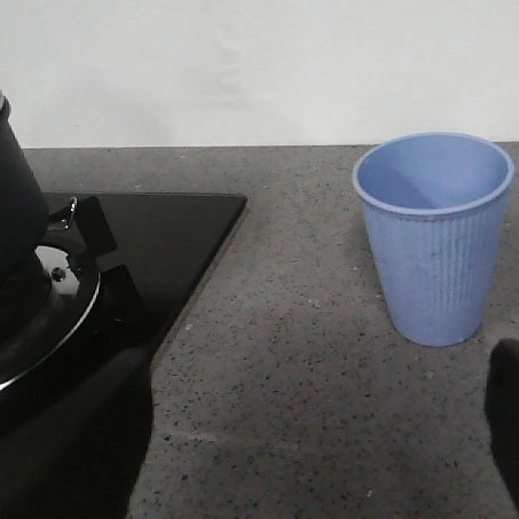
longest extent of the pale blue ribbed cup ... 4.7 inches.
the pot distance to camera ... 12.9 inches.
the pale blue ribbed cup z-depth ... 13.4 inches.
